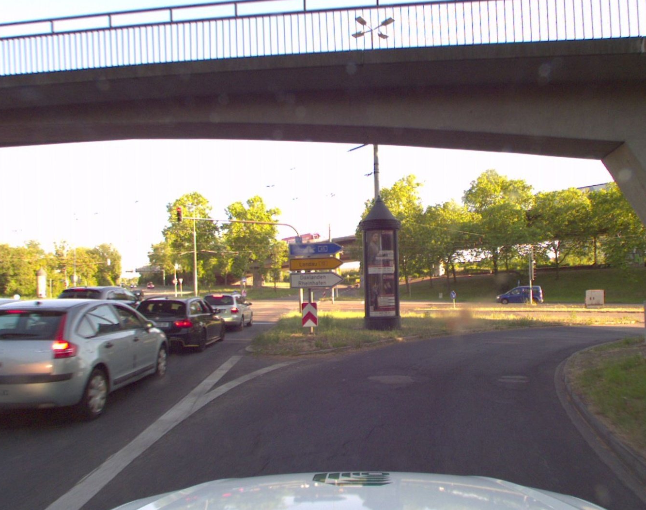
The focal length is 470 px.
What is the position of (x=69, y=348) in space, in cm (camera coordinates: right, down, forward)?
(-295, 109, 556)

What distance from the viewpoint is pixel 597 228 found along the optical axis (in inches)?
2397

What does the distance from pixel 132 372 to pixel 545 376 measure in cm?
754

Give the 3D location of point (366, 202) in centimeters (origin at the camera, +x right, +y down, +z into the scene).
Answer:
(666, -750, 7031)

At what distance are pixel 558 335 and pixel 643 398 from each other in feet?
46.1

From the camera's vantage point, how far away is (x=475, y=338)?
16.7m

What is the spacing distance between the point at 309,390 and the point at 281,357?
11.9 feet

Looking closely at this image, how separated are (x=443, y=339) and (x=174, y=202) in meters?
68.6

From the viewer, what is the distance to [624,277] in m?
62.2

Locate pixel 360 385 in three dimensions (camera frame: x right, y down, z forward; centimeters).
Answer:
(65, 223, 789)

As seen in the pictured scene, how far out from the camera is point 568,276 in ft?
230

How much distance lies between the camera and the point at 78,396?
18.4 feet

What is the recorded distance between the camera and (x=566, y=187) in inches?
2654

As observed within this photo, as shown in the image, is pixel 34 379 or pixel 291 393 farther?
pixel 291 393

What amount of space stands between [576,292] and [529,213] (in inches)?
581

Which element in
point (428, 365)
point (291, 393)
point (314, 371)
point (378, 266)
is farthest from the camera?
point (378, 266)

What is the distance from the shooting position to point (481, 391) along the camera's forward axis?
7.47 m

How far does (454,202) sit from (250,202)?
110 ft

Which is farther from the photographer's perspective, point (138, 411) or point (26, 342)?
point (138, 411)

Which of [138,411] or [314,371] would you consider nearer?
[138,411]

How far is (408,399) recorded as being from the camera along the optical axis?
6.85 metres

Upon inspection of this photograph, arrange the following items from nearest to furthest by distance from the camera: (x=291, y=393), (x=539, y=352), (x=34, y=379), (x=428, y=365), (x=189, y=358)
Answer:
(x=34, y=379), (x=291, y=393), (x=428, y=365), (x=189, y=358), (x=539, y=352)

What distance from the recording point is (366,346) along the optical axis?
45.0 feet
